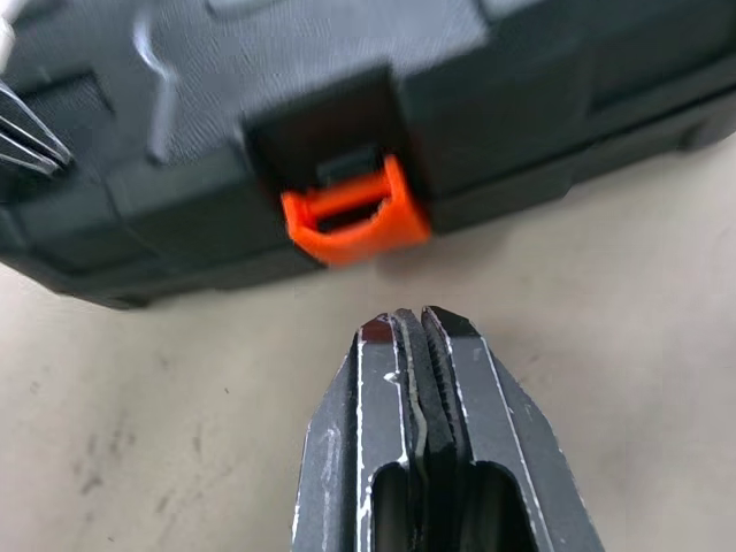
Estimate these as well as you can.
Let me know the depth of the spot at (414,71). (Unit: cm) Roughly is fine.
9
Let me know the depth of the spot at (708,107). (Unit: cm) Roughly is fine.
10
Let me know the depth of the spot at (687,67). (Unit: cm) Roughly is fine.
9
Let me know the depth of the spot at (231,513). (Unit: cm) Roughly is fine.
13
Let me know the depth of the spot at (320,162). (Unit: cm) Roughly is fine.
10
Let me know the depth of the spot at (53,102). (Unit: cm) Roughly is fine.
13
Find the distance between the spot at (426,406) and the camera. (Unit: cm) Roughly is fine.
7
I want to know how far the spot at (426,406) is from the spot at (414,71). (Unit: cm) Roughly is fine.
6
